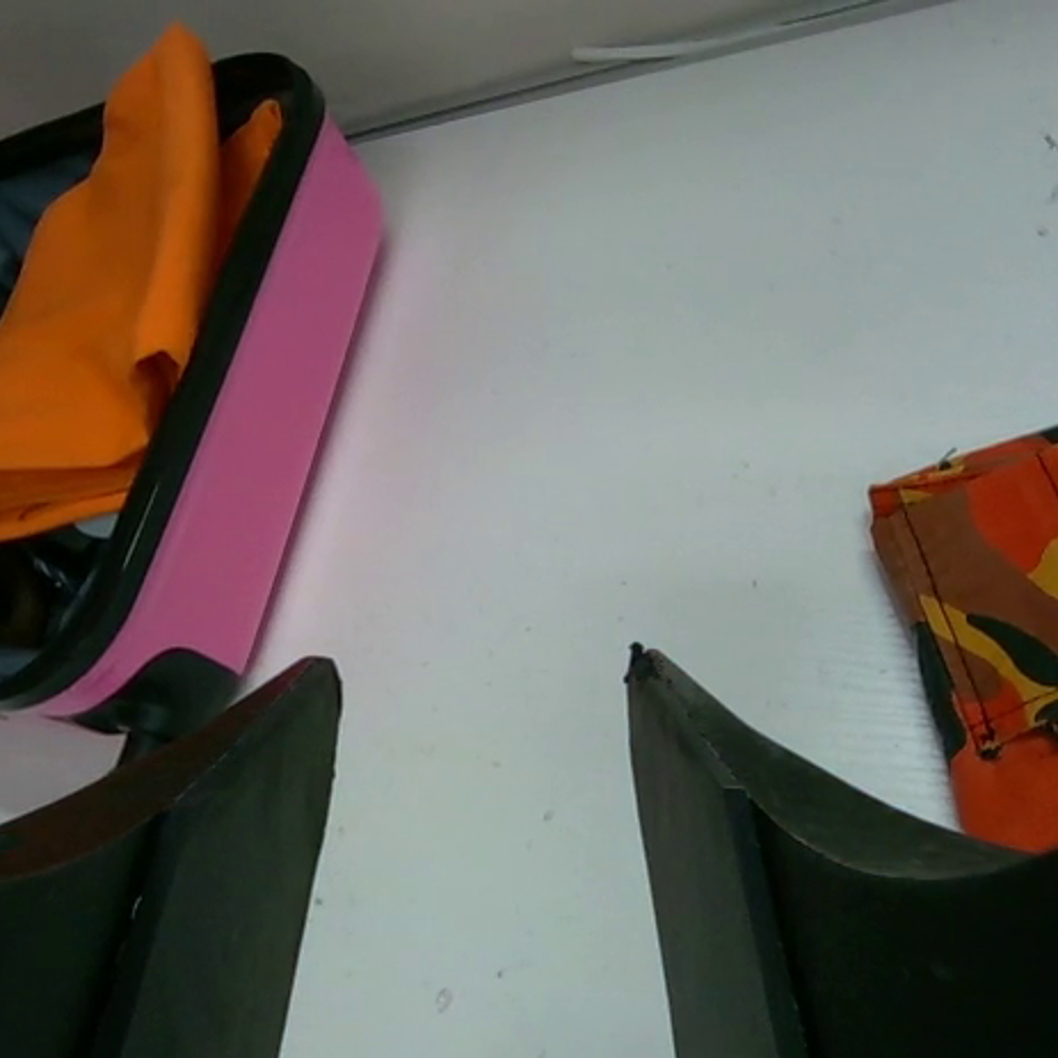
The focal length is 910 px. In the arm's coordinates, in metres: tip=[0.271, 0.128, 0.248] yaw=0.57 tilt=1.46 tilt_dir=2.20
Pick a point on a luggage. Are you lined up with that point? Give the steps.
Luggage: pixel (110, 629)
Going straight down, the gripper lands at: (776, 916)
Gap right in the image ≈ -0.243 m
Gap up in the image ≈ 0.119 m
Image right, in the arm's axes = (cos(yaw), sin(yaw)) = (cos(0.57), sin(0.57)) = (0.842, 0.540)
Image up, in the arm's axes = (-sin(yaw), cos(yaw)) = (-0.540, 0.842)
Move = gap right × image right + gap up × image up = -0.243 × (0.842, 0.540) + 0.119 × (-0.540, 0.842) = (-0.269, -0.031) m
Target = tip + move = (0.271, 0.128) + (-0.269, -0.031) = (0.002, 0.097) m
Distance to move = √((-0.269)² + (-0.031)²) = 0.271 m
Lined up (within 0.02 m)? 0.271 ≥ 0.02, so no
